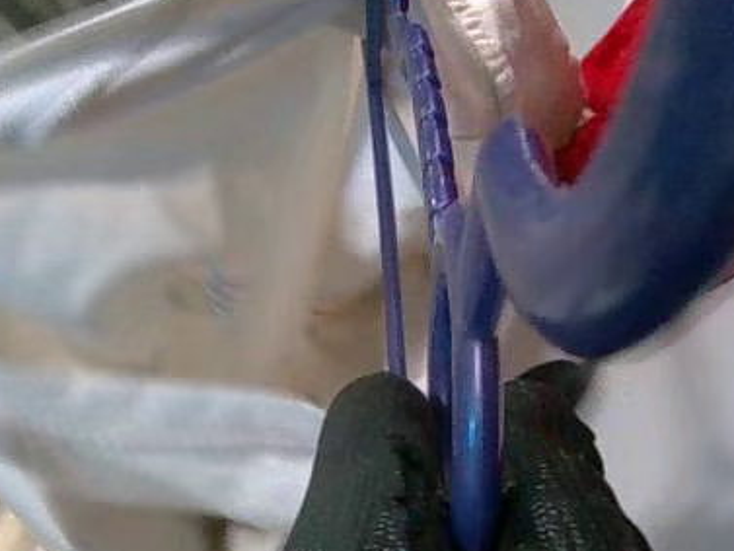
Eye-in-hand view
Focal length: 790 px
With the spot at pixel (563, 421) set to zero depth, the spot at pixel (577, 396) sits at 17.5 centimeters.
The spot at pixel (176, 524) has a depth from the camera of 28.1 centimeters.
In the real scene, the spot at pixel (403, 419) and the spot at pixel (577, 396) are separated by 19.0 centimeters, point to point.
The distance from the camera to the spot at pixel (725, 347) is 22.4 centimeters.
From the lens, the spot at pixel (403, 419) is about 7.5 centimeters away.
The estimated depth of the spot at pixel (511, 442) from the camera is 7.3 centimeters.
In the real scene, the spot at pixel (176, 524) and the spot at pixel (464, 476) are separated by 24.0 centimeters, point to point.
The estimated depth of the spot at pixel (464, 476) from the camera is 6.7 centimeters.
